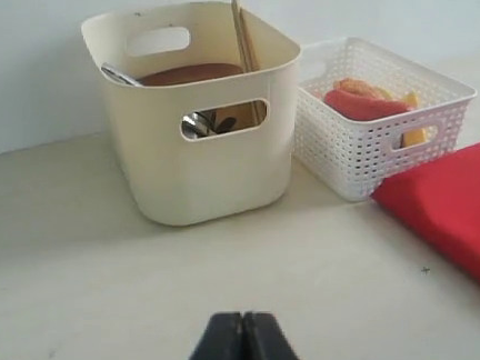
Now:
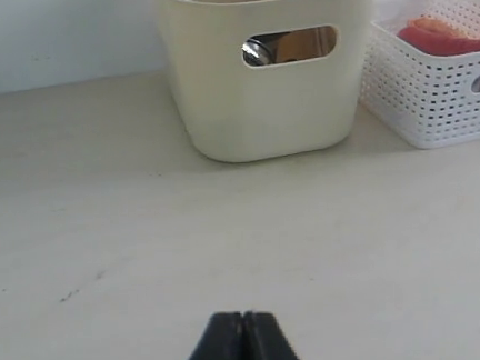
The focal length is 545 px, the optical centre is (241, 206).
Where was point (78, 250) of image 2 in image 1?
[30, 327]
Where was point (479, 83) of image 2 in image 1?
[399, 141]
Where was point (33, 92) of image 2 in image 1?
out of view
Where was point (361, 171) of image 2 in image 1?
[298, 227]
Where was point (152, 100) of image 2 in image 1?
[99, 164]
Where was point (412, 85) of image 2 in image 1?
[339, 145]
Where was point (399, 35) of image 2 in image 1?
[325, 99]
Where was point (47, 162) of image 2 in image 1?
out of view
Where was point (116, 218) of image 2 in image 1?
[66, 290]
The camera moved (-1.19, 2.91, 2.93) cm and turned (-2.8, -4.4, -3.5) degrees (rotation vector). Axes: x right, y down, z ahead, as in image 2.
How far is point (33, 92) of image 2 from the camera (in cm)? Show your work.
Match in image 1: out of view, so can't triangulate
Depth ≈ 62.9 cm
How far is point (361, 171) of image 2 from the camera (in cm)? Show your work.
Match in image 1: (298, 227)
Lens distortion: small
With the camera's turn undone = (298, 227) rotated by (2.8, 4.4, 3.5) degrees = (340, 205)
Shift in y = 205 - 171 = 34 px
Pixels from centre = 205 - 206 = -1 px
Depth = (focal length × move down - pixels from centre × move ahead) / shift = (545 × 2.91 - (-1) × 2.93) / 34 = (1585.95 - (-2.93)) / 34 = 1588.88 / 34 = 46.7 cm
